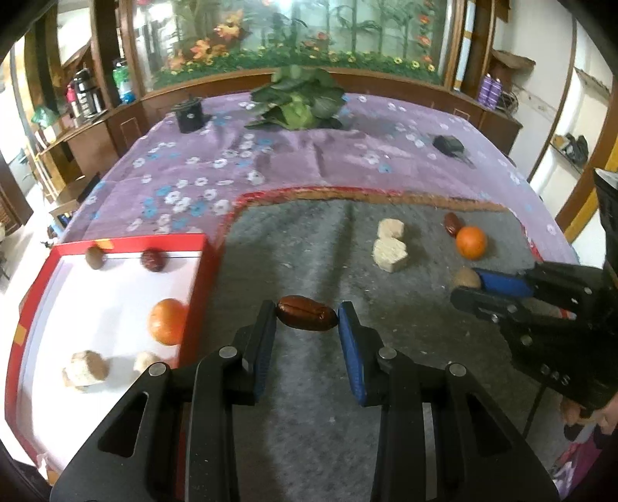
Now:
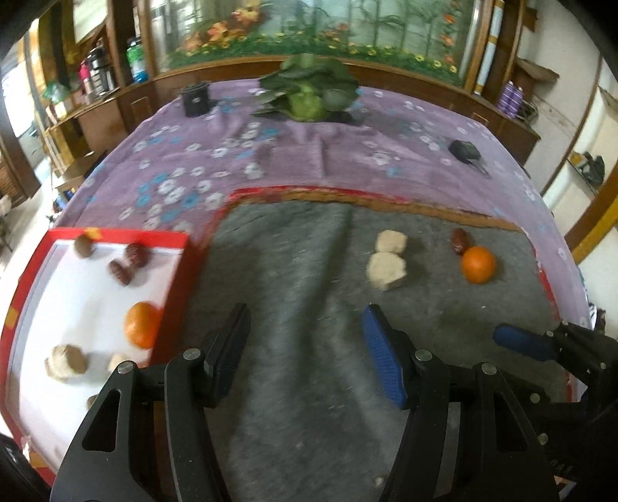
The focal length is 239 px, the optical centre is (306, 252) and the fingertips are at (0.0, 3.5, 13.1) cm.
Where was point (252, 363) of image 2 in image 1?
[279, 347]
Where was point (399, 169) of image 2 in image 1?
[390, 166]
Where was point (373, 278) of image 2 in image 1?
[379, 261]
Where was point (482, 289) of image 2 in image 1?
[477, 264]
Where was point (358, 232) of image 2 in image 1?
[360, 223]
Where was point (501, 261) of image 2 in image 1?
[492, 239]
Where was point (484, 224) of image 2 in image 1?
[472, 208]
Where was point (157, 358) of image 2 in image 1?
[186, 356]
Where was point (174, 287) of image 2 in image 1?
[196, 285]
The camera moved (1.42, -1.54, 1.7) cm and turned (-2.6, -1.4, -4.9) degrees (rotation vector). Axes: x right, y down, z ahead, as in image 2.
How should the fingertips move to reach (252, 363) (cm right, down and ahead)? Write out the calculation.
In image 1: (279, 347)
Lens distortion: too large to triangulate
Estimated depth ~ 14.0 cm
Right of the camera ~ -3.5 cm
Down from the camera ~ 7.2 cm
Offset = (right, down, depth) - fingertips = (-3.5, 7.2, 14.0) - (0.0, 3.5, 13.1) = (-3.5, 3.7, 0.9) cm
Would the fingertips close on that exact spot? no
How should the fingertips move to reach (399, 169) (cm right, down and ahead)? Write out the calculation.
In image 1: (390, 166)
Lens distortion: too large to triangulate
Estimated depth ~ 26.8 cm
Right of the camera ~ 11.6 cm
Down from the camera ~ -10.3 cm
Offset = (right, down, depth) - fingertips = (11.6, -10.3, 26.8) - (0.0, 3.5, 13.1) = (11.6, -13.8, 13.7) cm
Would the fingertips close on that exact spot? no
